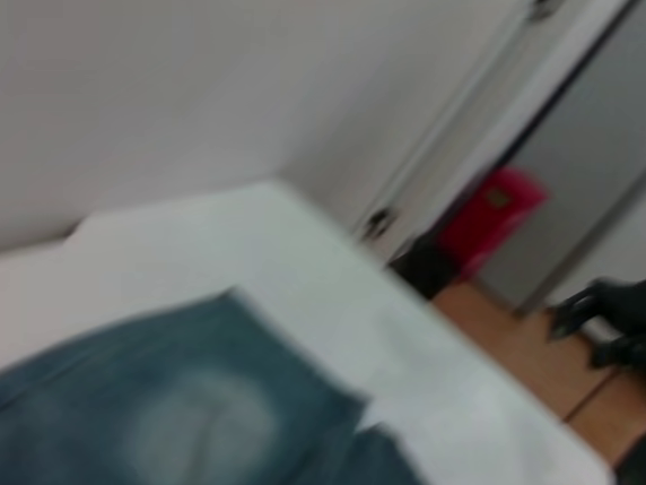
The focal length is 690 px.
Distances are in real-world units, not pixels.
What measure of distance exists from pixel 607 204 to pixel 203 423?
2.25 m

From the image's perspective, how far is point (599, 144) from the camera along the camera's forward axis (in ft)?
7.95

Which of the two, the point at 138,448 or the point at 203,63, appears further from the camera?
the point at 203,63

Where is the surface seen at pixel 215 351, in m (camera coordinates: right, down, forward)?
(-0.096, 0.097, 0.611)

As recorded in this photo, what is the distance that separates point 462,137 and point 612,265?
4.765ft

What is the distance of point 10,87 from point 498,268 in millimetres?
2393

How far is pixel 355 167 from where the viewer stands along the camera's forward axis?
1176 millimetres

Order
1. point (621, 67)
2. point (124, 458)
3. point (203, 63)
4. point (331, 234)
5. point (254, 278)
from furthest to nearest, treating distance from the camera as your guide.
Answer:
point (621, 67) → point (331, 234) → point (254, 278) → point (203, 63) → point (124, 458)

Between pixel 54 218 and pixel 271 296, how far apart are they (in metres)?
0.25

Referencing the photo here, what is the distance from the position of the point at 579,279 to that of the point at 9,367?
2.56 meters

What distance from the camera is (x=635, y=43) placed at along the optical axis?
2292mm

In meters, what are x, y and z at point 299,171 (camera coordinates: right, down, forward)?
(-0.033, -0.101, 0.979)

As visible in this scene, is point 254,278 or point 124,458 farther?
point 254,278

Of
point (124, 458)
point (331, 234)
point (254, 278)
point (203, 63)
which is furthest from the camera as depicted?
point (331, 234)

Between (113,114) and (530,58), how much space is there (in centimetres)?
107.3

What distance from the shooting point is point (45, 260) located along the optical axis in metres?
0.59

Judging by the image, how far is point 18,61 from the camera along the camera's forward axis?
1.430 feet

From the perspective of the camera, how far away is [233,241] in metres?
0.80

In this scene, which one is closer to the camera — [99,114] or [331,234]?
[99,114]

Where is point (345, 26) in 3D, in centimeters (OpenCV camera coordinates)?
(2.4, -24.0, 77.6)

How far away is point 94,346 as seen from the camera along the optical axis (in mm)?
534

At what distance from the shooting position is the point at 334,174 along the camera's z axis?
111.3cm

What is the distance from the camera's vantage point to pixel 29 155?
0.51m
